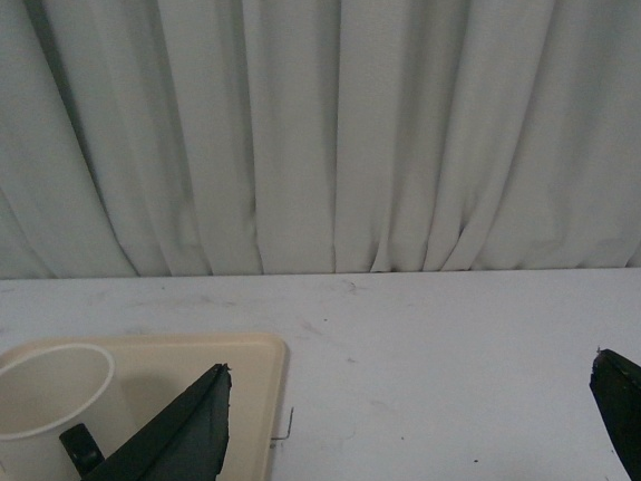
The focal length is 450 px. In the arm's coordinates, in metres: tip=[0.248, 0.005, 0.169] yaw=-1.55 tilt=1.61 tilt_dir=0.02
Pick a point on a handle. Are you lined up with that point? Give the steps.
Handle: pixel (80, 445)
Spot straight below the gripper: below the image
Gap right in the image ≈ -0.190 m
Gap up in the image ≈ 0.118 m
Image right, in the arm's axes = (cos(yaw), sin(yaw)) = (cos(-1.55), sin(-1.55)) = (0.021, -1.000)
Image up, in the arm's axes = (-sin(yaw), cos(yaw)) = (1.000, 0.021)
Move = gap right × image right + gap up × image up = -0.190 × (0.021, -1.000) + 0.118 × (1.000, 0.021) = (0.114, 0.192) m
Goal = tip + move = (0.248, 0.005) + (0.114, 0.192) = (0.362, 0.197) m
Distance to move = √(0.114² + 0.192²) = 0.223 m
Lined up (within 0.02 m)? 0.223 ≥ 0.02, so no
